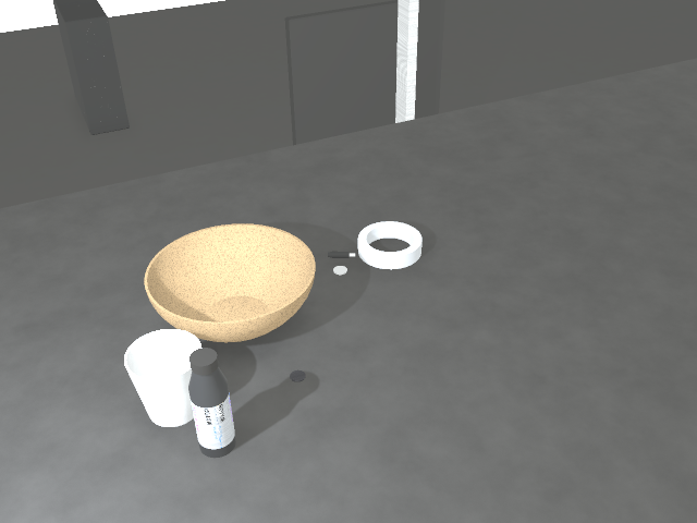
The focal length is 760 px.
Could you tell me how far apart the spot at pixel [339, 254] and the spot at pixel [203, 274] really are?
Roughly 8.6 inches.
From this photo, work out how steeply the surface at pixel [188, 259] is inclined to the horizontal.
Roughly 59°.
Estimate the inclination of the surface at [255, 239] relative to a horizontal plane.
Roughly 69°.
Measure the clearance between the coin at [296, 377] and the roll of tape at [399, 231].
Roughly 10.1 inches.
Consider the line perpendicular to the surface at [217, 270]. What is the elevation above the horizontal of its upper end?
Roughly 46°.
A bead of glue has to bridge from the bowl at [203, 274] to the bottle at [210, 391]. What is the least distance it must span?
Roughly 3.8 inches.
